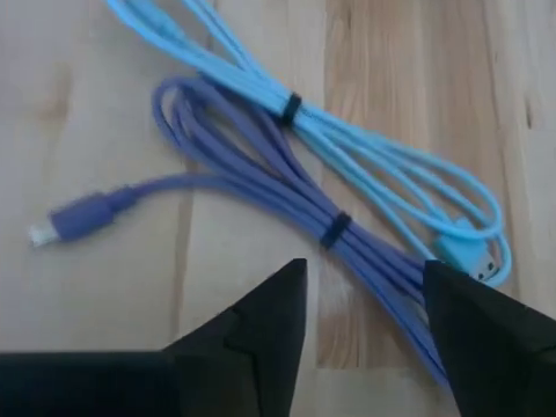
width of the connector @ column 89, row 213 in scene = 11 mm
